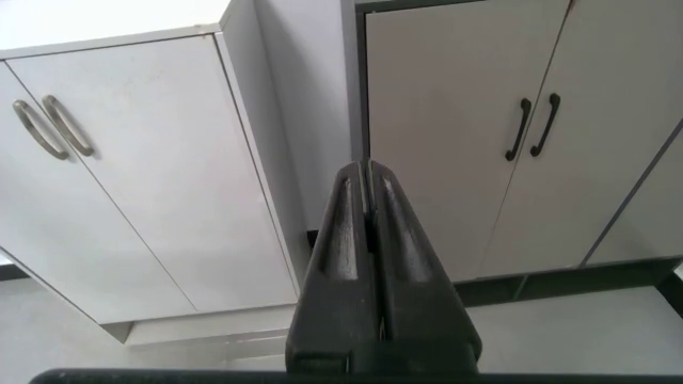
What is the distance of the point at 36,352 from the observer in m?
0.987

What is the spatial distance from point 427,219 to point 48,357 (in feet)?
3.615

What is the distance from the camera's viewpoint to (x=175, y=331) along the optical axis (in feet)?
3.268

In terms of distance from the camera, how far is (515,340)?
930 mm

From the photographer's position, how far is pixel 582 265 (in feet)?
3.544

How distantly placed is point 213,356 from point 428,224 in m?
0.675

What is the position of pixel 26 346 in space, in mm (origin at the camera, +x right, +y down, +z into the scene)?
(-895, 447, 1002)

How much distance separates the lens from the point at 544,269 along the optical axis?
1.103 metres

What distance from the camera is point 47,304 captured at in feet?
3.545

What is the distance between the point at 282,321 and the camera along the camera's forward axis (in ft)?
3.247

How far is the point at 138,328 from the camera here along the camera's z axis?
1.010m

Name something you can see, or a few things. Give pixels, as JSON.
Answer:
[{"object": "white cabinet", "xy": [140, 170]}]

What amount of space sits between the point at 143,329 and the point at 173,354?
0.131m

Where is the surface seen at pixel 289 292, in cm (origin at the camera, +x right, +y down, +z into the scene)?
(-13.6, 28.4, 96.9)

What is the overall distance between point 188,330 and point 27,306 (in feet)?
1.782
